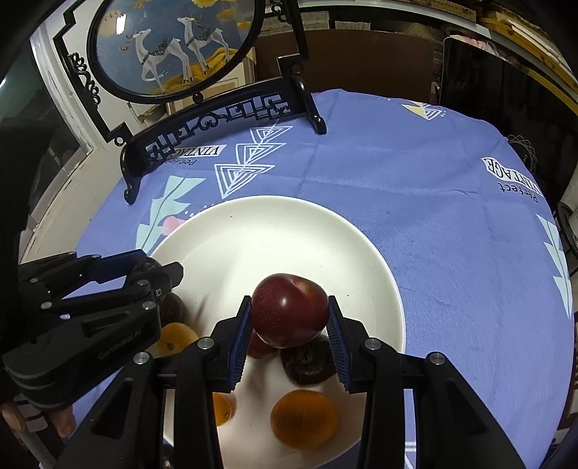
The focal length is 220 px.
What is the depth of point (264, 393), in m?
0.151
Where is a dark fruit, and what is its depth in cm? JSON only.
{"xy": [306, 361], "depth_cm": 14.1}
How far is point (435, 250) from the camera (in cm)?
19.3
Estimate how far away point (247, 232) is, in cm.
22.9
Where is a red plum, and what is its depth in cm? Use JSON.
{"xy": [289, 310], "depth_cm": 9.5}
